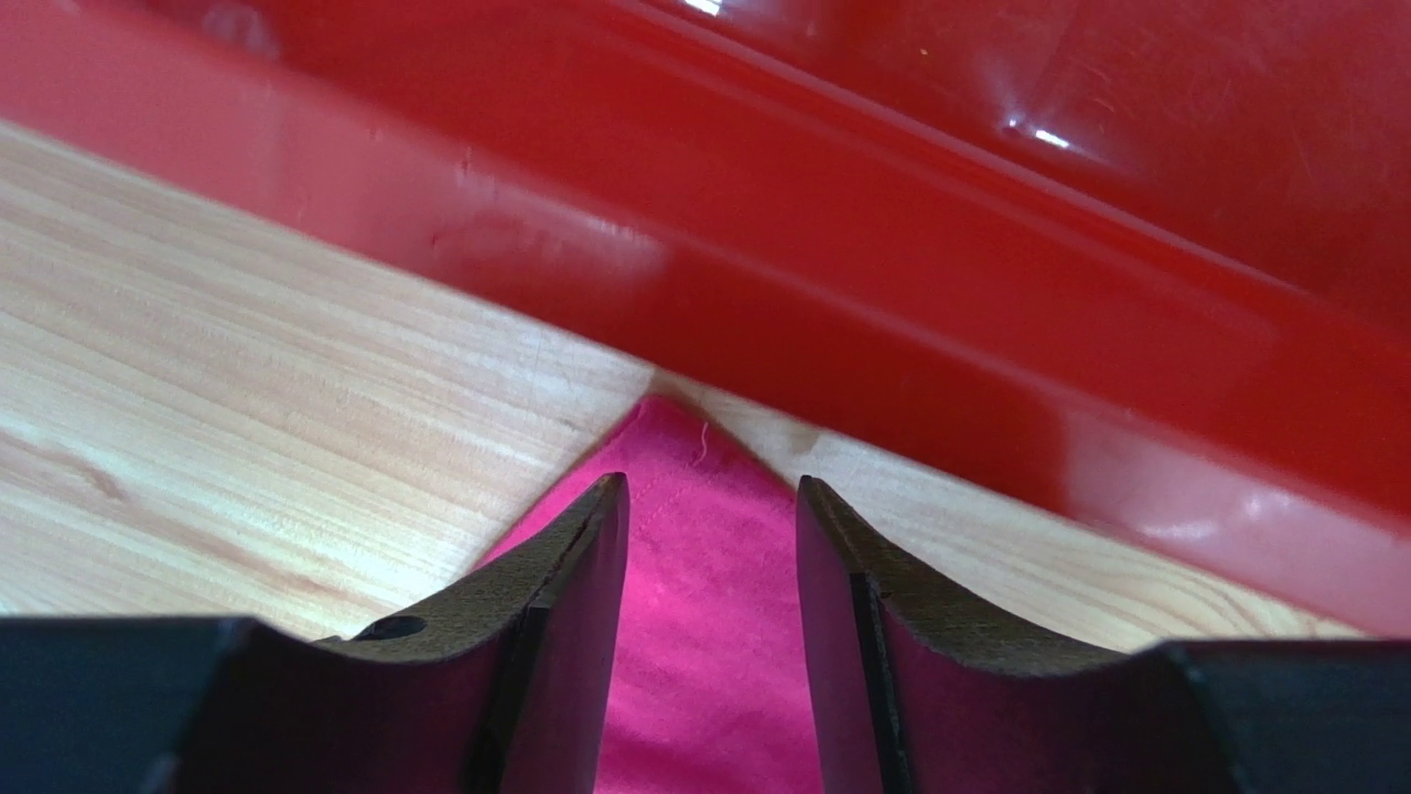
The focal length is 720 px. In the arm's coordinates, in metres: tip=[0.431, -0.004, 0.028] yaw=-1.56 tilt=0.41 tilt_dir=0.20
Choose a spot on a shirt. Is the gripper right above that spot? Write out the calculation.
Shirt: at (713, 663)
Where the gripper would land: (717, 458)
Gap right in the picture: about 0.000 m
Gap up in the picture: about -0.068 m
Picture right, in the arm's axes = (cos(yaw), sin(yaw)) = (cos(-1.56), sin(-1.56)) = (0.011, -1.000)
Picture up, in the arm's axes = (-sin(yaw), cos(yaw)) = (1.000, 0.011)
Move = gap right * picture right + gap up * picture up = 0.000 * (0.011, -1.000) + (-0.068) * (1.000, 0.011) = (-0.068, -0.001) m
Target = tip + move = (0.431, -0.004) + (-0.068, -0.001) = (0.363, -0.005) m
Distance to move = sqrt((-0.068)^2 + (-0.001)^2) = 0.068 m
Lined up (within 0.02 m)? 0.068 >= 0.02, so no
